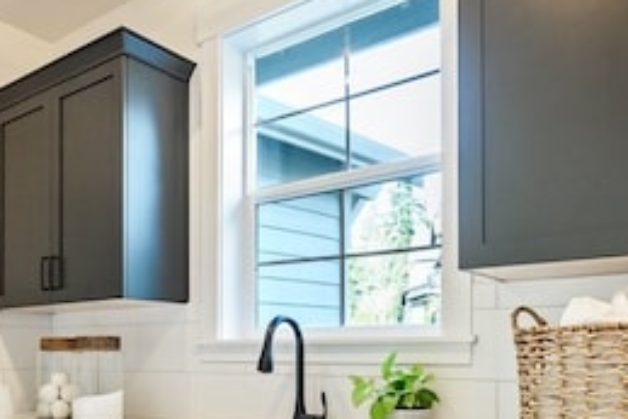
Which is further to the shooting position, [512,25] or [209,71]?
[209,71]

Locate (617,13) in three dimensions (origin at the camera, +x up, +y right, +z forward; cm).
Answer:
(40, 62, 152)

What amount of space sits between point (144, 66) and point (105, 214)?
594 millimetres

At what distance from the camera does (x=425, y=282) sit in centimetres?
222

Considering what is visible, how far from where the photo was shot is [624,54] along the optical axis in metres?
1.50

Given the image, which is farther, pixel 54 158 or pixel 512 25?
pixel 54 158

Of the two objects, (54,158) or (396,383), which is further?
(54,158)

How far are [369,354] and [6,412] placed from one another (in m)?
1.57

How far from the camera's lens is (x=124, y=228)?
2455mm

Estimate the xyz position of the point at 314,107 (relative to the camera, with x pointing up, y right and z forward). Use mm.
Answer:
(372, -13, 2638)

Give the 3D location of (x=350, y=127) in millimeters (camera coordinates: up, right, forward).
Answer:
(284, 120, 2515)

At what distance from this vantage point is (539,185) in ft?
5.11

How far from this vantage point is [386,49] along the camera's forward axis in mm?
2475

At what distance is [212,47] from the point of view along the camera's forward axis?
9.07 ft

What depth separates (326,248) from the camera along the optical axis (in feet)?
8.21

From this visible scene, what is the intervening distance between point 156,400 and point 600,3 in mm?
2102

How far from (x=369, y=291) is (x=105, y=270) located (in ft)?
3.23

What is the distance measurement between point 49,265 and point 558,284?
195 cm

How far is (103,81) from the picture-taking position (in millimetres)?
2597

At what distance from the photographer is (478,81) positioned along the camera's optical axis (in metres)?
1.69

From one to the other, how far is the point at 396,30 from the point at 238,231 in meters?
0.94
